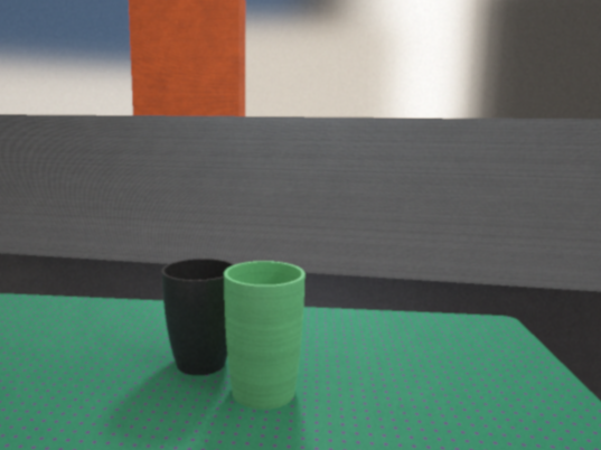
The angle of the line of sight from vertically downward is 78°.
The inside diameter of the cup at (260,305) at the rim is 0.057 m.
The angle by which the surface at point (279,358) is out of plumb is 4°.
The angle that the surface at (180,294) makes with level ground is 89°.
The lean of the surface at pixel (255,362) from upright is 4°.
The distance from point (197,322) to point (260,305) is 0.075 m.
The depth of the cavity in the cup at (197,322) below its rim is 0.084 m.
